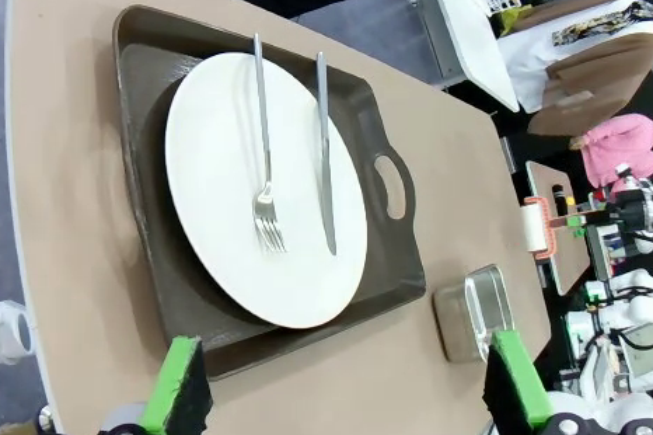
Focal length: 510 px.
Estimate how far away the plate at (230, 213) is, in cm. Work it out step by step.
Actual size ≈ 24.9 cm
Edge pixels: (204, 60), (327, 320)
Apparent size = √((327 − 204)² + (320 − 60)²) = 288 px
Depth = focal length × actual size / apparent size = 510 × 24.9 / 288 = 44.1 cm
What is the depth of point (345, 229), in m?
0.52
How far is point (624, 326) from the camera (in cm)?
192.2
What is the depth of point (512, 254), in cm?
106.9
